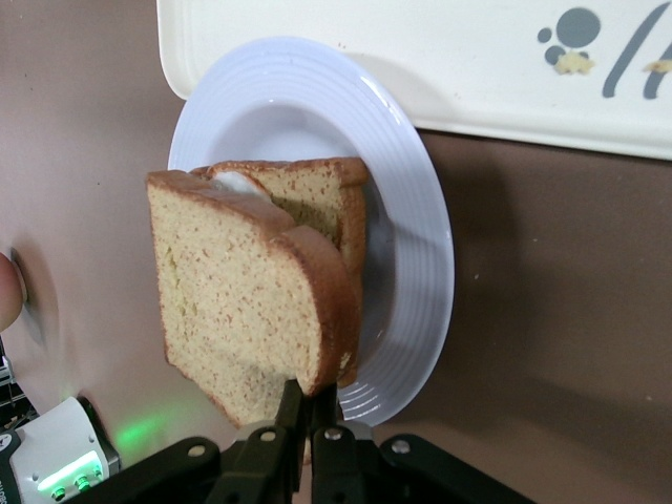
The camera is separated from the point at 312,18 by 21.4 centimeters.
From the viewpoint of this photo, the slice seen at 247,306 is 15.8 centimeters away.
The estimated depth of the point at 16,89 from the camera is 53.8 centimeters.
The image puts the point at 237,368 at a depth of 17.2 centimeters.
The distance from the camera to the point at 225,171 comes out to 21.7 centimeters.
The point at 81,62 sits 39.7 centimeters from the camera.
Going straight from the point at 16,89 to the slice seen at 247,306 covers 59.7 centimeters.
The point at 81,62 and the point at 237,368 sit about 39.0 centimeters from each other.
